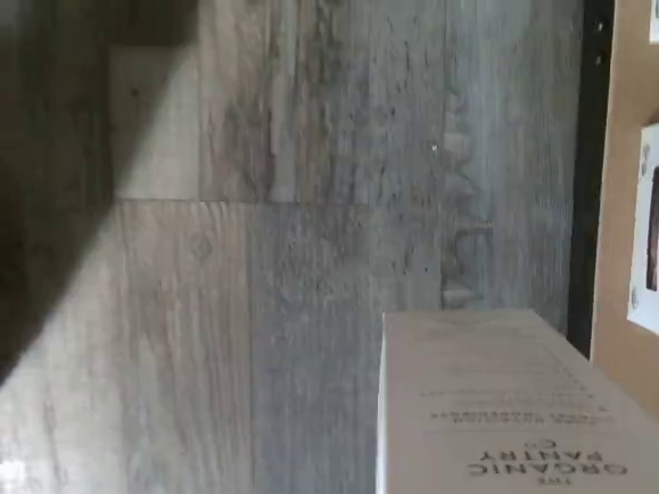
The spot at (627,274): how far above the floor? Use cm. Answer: About 7.4 centimeters.
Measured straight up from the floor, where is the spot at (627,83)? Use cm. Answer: About 6.9 centimeters.
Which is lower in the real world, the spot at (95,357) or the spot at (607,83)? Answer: The spot at (95,357).
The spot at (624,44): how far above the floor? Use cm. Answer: About 6.9 centimeters.
